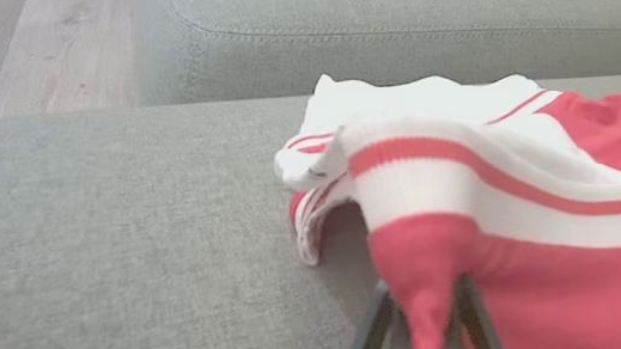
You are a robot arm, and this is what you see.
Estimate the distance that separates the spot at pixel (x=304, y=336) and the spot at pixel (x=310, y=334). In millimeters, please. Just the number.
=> 2
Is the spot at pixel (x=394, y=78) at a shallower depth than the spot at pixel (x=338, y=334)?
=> no
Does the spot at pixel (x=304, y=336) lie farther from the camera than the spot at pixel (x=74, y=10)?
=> no
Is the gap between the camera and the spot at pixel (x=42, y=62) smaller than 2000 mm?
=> yes
